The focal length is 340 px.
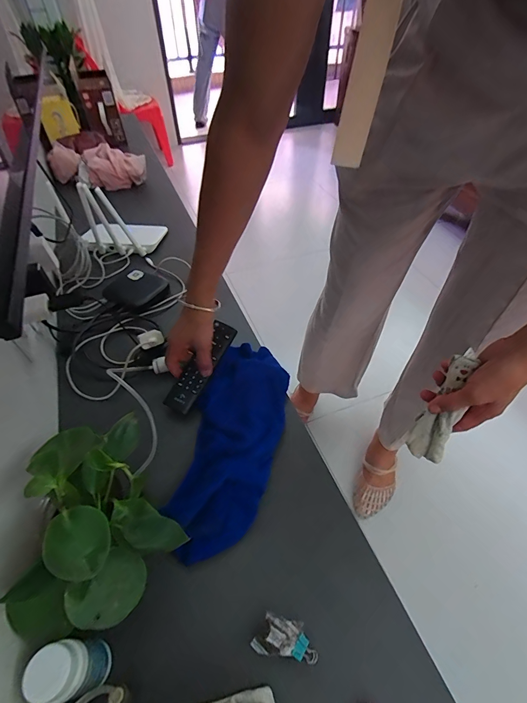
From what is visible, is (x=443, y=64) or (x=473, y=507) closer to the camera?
(x=443, y=64)

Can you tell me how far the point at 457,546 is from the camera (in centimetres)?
117.9

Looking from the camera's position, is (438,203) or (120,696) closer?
(120,696)

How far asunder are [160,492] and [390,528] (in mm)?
1184

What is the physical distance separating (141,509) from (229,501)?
0.119 metres

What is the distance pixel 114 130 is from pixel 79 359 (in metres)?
1.229

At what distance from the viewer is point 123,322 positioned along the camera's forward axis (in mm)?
654

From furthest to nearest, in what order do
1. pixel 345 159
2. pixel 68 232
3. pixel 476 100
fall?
pixel 68 232 → pixel 476 100 → pixel 345 159

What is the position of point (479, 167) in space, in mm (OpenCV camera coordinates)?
(261, -222, 409)

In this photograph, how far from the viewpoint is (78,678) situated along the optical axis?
0.286m

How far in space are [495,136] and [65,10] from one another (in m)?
2.272

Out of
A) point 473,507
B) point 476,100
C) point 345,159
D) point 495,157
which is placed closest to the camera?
point 345,159

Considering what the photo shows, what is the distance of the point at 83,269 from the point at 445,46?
2.358 feet

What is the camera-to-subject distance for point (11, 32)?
53.67 inches

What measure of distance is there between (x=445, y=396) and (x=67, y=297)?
52.7cm

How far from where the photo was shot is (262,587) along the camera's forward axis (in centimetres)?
43.5

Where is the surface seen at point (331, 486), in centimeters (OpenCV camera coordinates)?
(9.8, 19.4, 48.6)

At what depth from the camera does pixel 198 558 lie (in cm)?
39.3

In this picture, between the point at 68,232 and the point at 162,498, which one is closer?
the point at 162,498

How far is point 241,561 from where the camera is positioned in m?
0.443

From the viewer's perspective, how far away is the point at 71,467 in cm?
34.5

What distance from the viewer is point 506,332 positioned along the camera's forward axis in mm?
497

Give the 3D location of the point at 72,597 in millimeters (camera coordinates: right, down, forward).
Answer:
(-165, 213, 293)
